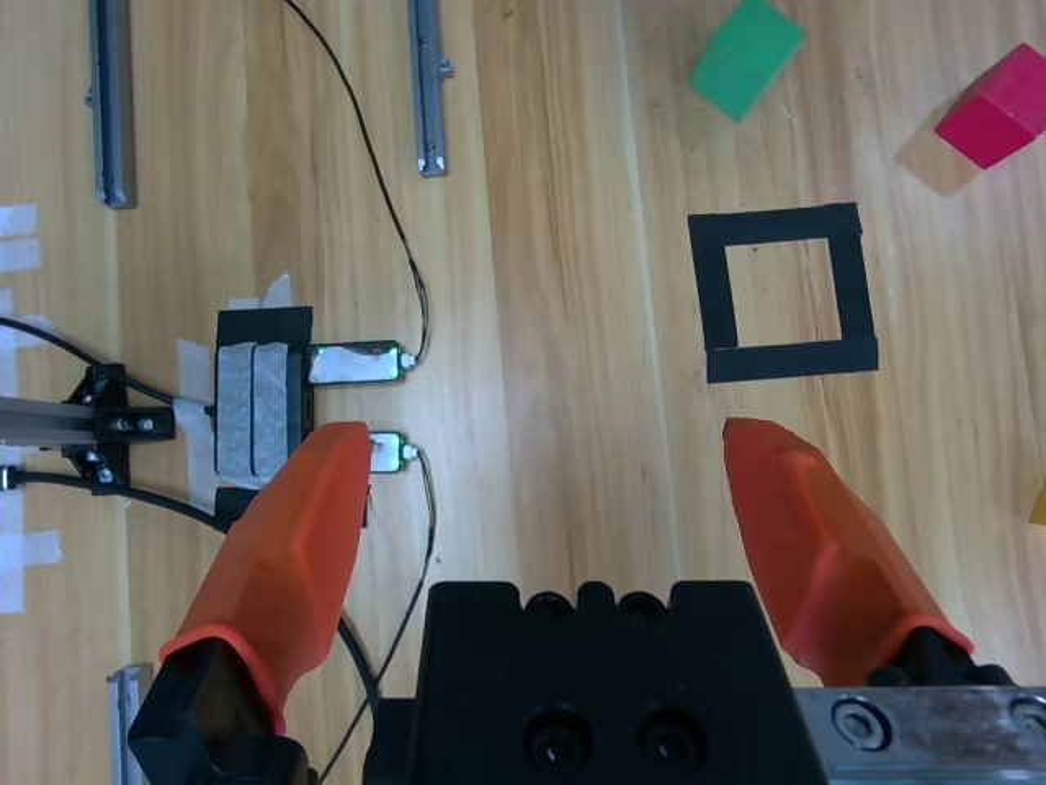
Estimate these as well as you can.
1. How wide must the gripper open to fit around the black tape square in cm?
10.1cm
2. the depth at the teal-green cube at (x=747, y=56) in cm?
34.8cm
